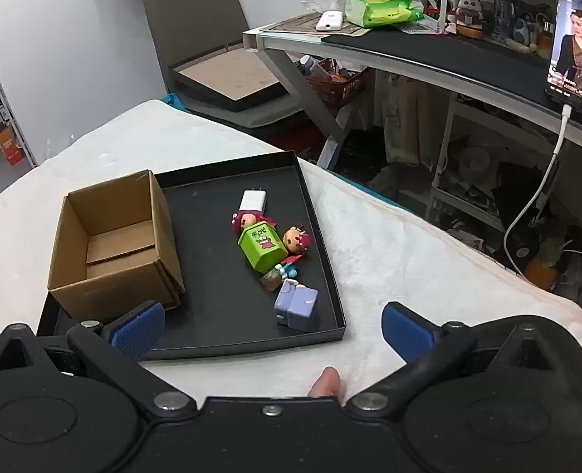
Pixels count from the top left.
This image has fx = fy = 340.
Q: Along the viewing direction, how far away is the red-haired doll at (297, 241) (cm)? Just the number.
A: 45.1
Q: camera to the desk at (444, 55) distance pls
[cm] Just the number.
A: 41.2
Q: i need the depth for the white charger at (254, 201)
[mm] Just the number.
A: 525
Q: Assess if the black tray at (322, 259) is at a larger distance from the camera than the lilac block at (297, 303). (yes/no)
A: Yes.
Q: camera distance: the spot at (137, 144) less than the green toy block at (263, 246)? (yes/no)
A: No.
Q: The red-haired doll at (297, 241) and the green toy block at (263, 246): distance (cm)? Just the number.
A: 4.9
